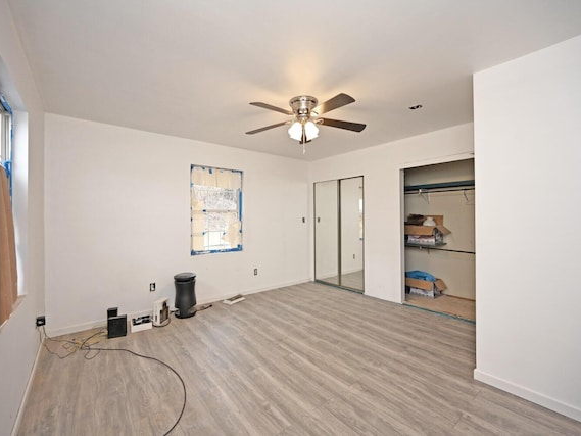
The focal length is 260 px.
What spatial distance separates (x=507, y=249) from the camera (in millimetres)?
2105

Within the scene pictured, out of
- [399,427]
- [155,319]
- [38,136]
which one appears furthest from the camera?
[155,319]

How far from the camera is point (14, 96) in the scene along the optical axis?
191 cm

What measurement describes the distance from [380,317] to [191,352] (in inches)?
97.2

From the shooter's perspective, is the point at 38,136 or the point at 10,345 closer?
the point at 10,345

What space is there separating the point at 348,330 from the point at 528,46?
10.2ft

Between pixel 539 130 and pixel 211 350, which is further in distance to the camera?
pixel 211 350

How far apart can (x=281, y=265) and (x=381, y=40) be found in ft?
13.5

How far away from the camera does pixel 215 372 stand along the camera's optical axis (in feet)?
7.72

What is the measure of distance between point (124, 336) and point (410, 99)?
4180 mm

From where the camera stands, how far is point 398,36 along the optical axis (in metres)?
1.78

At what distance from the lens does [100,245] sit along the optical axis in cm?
333

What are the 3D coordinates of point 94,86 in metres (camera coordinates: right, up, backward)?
(-1.83, 1.23, -2.41)

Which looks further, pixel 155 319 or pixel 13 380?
pixel 155 319

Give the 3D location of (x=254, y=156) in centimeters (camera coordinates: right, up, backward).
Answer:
(-66, 113, -481)

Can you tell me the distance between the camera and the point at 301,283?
5.47 meters

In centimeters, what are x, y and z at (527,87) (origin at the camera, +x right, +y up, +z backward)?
(183, 101, -203)

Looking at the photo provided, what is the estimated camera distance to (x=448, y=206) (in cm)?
455

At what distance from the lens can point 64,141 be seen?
3.12 metres

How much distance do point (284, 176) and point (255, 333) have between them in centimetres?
310

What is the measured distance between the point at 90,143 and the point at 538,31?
176 inches

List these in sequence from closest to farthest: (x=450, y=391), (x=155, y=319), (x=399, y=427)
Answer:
(x=399, y=427)
(x=450, y=391)
(x=155, y=319)

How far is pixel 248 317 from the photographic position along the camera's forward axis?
3632 mm
